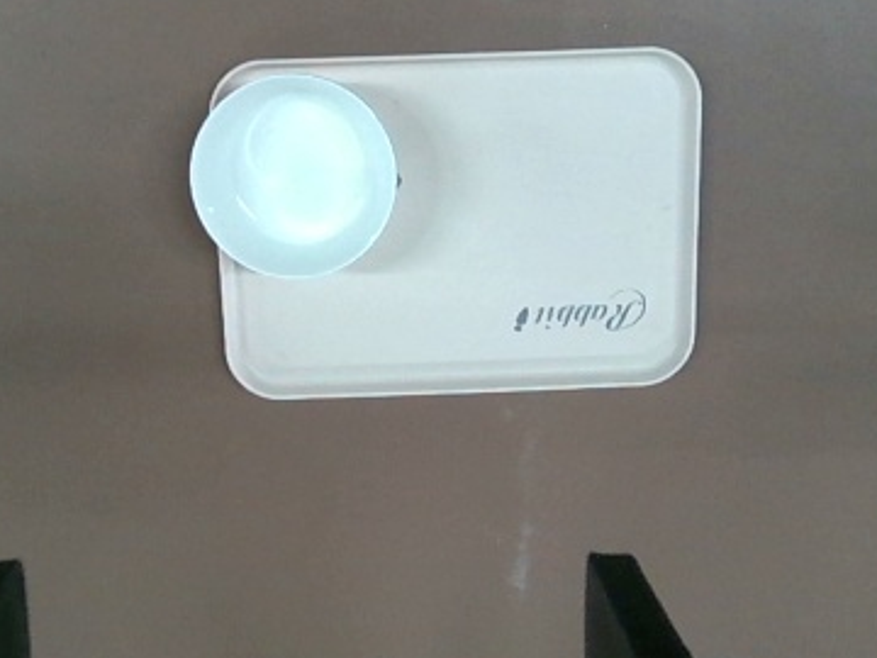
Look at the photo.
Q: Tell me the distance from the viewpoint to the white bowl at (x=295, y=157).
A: About 58.0 centimetres
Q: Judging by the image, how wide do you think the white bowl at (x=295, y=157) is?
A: About 11.9 centimetres
